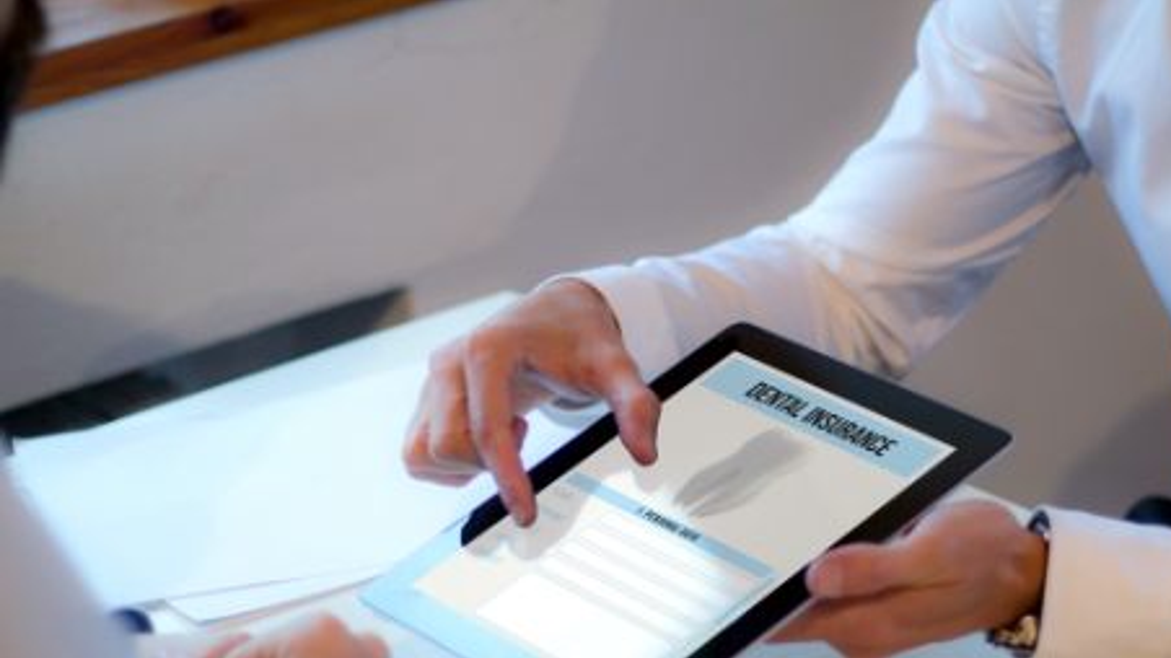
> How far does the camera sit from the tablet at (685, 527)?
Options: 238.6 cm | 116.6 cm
116.6 cm
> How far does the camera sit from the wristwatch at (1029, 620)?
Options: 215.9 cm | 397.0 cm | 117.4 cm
117.4 cm
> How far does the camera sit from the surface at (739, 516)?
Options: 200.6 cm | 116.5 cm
116.5 cm
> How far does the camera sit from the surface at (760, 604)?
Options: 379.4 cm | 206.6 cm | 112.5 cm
112.5 cm
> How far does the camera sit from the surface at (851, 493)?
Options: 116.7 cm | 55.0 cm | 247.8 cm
116.7 cm
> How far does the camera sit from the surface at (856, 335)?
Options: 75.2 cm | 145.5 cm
145.5 cm
